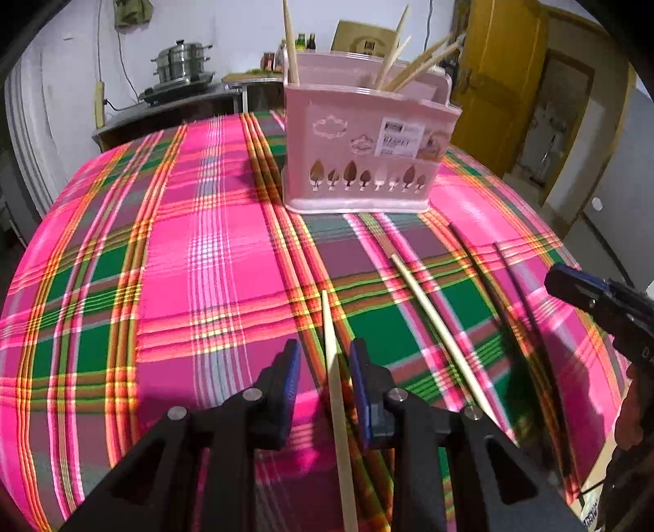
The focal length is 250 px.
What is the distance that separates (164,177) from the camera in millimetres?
243

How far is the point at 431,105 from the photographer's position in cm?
14.3

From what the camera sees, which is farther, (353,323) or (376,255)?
(376,255)

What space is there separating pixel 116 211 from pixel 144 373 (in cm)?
20.2

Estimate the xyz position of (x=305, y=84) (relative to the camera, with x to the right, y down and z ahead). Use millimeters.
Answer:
(-14, -158, 156)

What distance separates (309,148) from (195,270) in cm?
12.0

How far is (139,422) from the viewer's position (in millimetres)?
94

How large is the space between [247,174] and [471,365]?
0.268 m

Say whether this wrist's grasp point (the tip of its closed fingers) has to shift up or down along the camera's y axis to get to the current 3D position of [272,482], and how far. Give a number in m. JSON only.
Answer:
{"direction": "down", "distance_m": 0.060}

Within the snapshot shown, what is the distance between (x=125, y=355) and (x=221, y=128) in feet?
1.306

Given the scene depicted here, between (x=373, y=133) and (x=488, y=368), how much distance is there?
7.25 inches

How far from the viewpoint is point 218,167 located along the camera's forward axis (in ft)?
0.841

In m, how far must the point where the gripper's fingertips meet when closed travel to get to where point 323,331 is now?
0.014

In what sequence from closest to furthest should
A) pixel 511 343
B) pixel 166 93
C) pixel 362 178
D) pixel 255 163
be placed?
pixel 511 343, pixel 362 178, pixel 255 163, pixel 166 93

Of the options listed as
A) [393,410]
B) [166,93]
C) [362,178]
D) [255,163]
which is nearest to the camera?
[393,410]

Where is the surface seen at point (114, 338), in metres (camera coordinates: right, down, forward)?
(-0.139, 0.038, 0.120)

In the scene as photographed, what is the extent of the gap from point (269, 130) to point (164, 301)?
0.327 metres

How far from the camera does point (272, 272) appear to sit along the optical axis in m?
0.166

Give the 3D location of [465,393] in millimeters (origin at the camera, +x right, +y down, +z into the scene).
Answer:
(85, 67, 122)

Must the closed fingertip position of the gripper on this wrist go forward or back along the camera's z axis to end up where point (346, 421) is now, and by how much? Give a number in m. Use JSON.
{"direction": "back", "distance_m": 0.018}

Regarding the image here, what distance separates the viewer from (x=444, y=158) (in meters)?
0.339

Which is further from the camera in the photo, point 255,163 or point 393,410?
point 255,163

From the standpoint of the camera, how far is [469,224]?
22.6cm

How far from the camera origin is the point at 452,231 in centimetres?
21.4

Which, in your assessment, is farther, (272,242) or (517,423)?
(272,242)

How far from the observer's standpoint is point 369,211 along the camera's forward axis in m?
0.216

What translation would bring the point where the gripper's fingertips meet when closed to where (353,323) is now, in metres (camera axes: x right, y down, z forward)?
(0.018, -0.010, 0.017)
